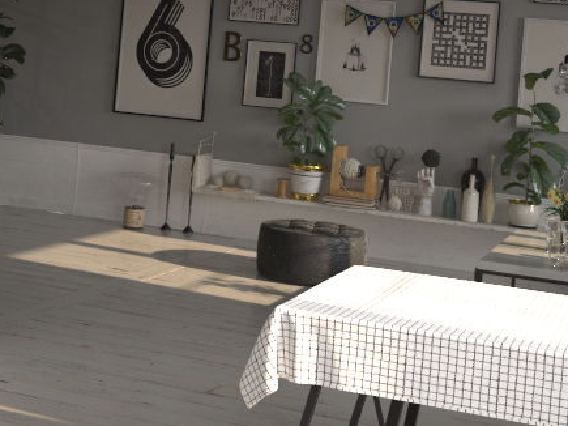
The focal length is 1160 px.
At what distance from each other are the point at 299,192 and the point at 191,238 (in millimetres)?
943

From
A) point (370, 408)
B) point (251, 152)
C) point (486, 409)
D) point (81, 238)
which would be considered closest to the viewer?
point (486, 409)

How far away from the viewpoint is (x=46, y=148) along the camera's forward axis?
386 inches

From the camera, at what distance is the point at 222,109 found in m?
9.25

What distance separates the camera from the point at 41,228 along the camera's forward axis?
8933 mm

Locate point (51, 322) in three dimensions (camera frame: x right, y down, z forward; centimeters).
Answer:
(-119, 55, 605)

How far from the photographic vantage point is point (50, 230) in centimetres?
883

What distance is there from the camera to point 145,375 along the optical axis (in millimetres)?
5254

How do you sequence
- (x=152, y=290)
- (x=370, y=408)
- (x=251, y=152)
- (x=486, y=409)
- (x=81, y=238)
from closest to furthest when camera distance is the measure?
(x=486, y=409) < (x=370, y=408) < (x=152, y=290) < (x=81, y=238) < (x=251, y=152)

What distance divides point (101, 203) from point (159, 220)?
56cm

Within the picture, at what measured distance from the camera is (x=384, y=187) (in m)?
8.85

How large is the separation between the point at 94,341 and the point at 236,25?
404 cm

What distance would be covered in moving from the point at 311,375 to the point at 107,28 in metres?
6.88

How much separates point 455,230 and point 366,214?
69 centimetres

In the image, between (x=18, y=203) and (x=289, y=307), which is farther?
(x=18, y=203)

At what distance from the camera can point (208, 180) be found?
9.27 metres

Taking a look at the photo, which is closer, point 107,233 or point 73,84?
point 107,233

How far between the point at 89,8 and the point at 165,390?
5.24 metres

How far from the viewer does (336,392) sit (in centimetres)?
528

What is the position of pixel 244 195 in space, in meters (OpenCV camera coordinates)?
(-0.30, -0.14, 8.93)

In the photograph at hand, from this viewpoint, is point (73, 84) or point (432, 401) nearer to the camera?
point (432, 401)

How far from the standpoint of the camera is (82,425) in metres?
4.53

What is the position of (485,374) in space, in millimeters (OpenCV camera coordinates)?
(496, 391, 2960)
